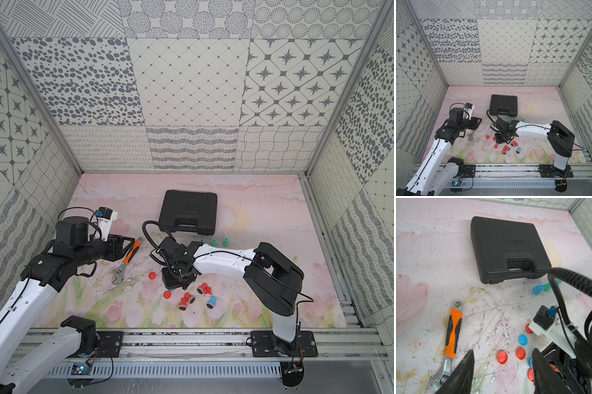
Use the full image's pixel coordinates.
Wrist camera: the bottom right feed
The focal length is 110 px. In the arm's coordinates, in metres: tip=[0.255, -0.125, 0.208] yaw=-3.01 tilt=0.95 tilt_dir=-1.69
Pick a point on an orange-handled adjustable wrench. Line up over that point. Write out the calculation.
Orange-handled adjustable wrench: at (452, 333)
Where the gripper would land: (477, 351)
Offset right in the picture ≈ -0.059 m
Offset up in the picture ≈ 0.033 m
Picture right, in the arm's axes = (cos(yaw), sin(yaw)) = (cos(-3.01), sin(-3.01)) = (-0.991, -0.131)
Picture up, in the arm's axes = (-sin(yaw), cos(yaw)) = (0.131, -0.991)
Move = offset right · picture right + offset up · picture up = -0.059 · (-0.991, -0.131) + 0.033 · (0.131, -0.991) = (0.063, -0.025) m
New position = tip + move = (0.255, -0.125) + (0.063, -0.025) = (0.318, -0.150) m
Distance to move = √(0.063² + (-0.025)²) = 0.068 m
Lined up to begin with (within 0.02 m)? 0.068 ≥ 0.02, so no
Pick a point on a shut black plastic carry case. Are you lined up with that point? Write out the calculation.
Shut black plastic carry case: at (508, 247)
Where the gripper would land: (477, 351)
Offset right in the picture ≈ 0.057 m
Offset up in the picture ≈ 0.256 m
Picture right, in the arm's axes = (cos(yaw), sin(yaw)) = (cos(-3.01), sin(-3.01)) = (-0.991, -0.131)
Picture up, in the arm's axes = (-sin(yaw), cos(yaw)) = (0.131, -0.991)
Move = offset right · picture right + offset up · picture up = 0.057 · (-0.991, -0.131) + 0.256 · (0.131, -0.991) = (-0.023, -0.261) m
New position = tip + move = (0.255, -0.125) + (-0.023, -0.261) = (0.232, -0.386) m
Distance to move = √((-0.023)² + (-0.261)²) = 0.262 m
Lined up (within 0.02 m)? 0.262 ≥ 0.02, so no
